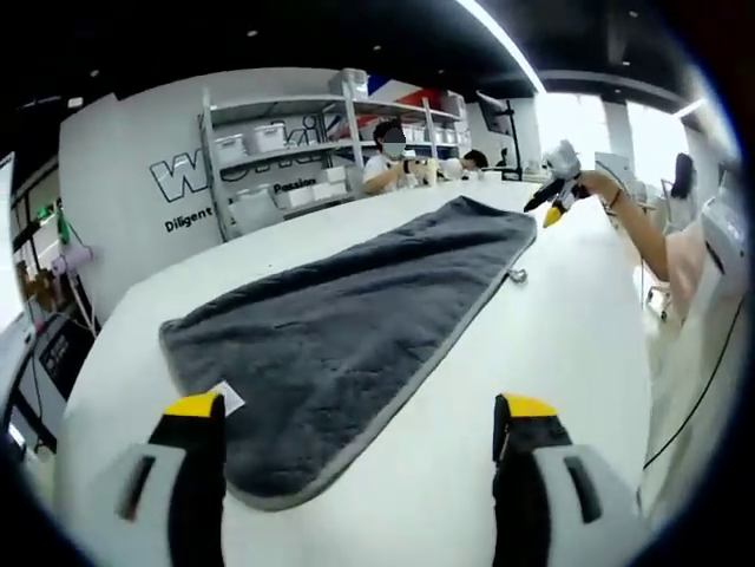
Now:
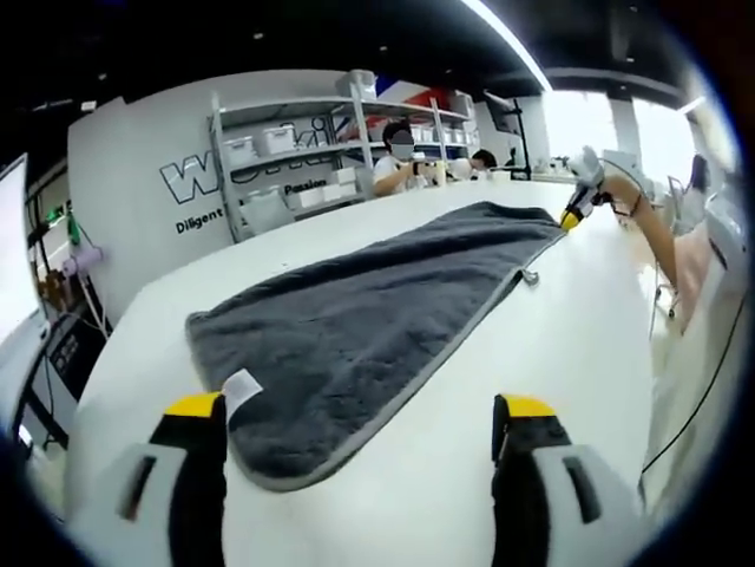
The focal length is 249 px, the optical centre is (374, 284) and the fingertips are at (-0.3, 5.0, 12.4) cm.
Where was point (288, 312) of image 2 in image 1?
[267, 320]
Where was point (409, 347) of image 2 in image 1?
[397, 355]
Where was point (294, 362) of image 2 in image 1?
[275, 372]
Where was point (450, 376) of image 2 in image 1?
[441, 381]
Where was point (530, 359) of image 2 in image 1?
[522, 364]
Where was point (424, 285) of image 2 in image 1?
[408, 288]
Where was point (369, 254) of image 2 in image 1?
[350, 257]
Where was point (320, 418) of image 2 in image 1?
[307, 432]
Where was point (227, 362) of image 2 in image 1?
[205, 373]
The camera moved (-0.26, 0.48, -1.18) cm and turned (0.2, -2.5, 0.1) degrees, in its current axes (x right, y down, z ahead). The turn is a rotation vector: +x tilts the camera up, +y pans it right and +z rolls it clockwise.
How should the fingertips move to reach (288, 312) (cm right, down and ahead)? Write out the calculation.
In image 1: (267, 320)
Lens distortion: small
Corrected for the turn = (267, 320) rotated by (-0.2, 2.5, -0.1) degrees = (280, 320)
Disparity in x = 280 - 288 = -8 px, too small to triangulate
Depth by eye ≈ 28.5 cm
Right of the camera ≈ -10.3 cm
Down from the camera ≈ 3.3 cm
Offset = (right, down, depth) - fingertips = (-10.3, 3.3, 28.5) - (-0.3, 5.0, 12.4) = (-10.0, -1.7, 16.1) cm
Between the fingers? no
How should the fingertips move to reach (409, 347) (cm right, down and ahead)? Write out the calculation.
In image 1: (397, 355)
Lens distortion: small
Corrected for the turn = (397, 355) rotated by (-0.2, 2.5, -0.1) degrees = (408, 356)
Disparity in y = 356 - 347 = 9 px, too small to triangulate
Depth by eye ≈ 20.5 cm
Right of the camera ≈ 3.1 cm
Down from the camera ≈ 5.3 cm
Offset = (right, down, depth) - fingertips = (3.1, 5.3, 20.5) - (-0.3, 5.0, 12.4) = (3.4, 0.3, 8.1) cm
Between the fingers? no
